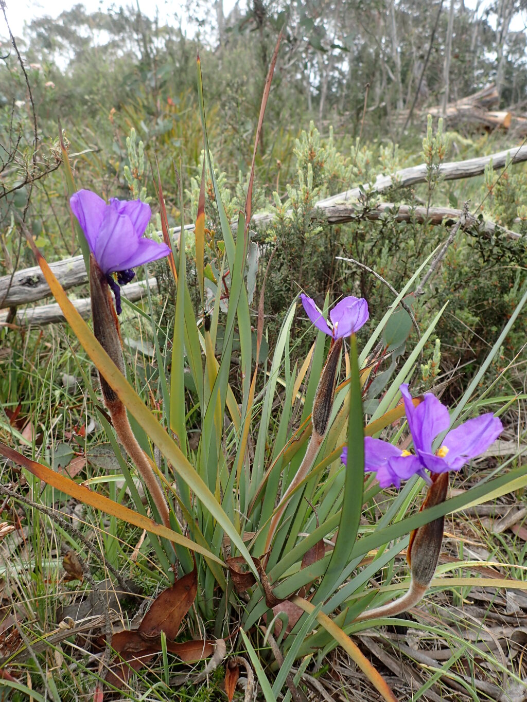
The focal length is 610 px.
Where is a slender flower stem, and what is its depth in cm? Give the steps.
Pixel: (317, 431)
Endpoints: (264, 551), (340, 338)
Apparent size = sqrt((340 - 264)^2 + (551 - 338)^2) = 226 px
True size ≈ 15.1 cm
Depth = focal length * true size / apparent size = 610 * 15.1 / 226 = 40.8 cm
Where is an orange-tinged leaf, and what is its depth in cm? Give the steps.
Pixel: (142, 415)
Endpoints: (30, 236), (257, 575)
Apparent size = sqrt((257 - 30)^2 + (575 - 236)^2) = 408 px
True size ≈ 21.7 cm
Depth = focal length * true size / apparent size = 610 * 21.7 / 408 = 32.4 cm
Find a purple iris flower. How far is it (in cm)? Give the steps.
Pixel: (423, 441)
Endpoints: (342, 462), (499, 421)
Apparent size = sqrt((499 - 342)^2 + (462 - 421)^2) = 162 px
True size ≈ 8.7 cm
Depth = focal length * true size / apparent size = 610 * 8.7 / 162 = 32.8 cm
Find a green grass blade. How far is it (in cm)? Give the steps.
Pixel: (350, 486)
Endpoints: (332, 593), (355, 336)
Apparent size = sqrt((355 - 332)^2 + (593 - 336)^2) = 258 px
True size ≈ 14.2 cm
Depth = focal length * true size / apparent size = 610 * 14.2 / 258 = 33.6 cm
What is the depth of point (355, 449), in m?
0.31
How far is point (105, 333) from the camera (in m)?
0.34
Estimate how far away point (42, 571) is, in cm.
52.4
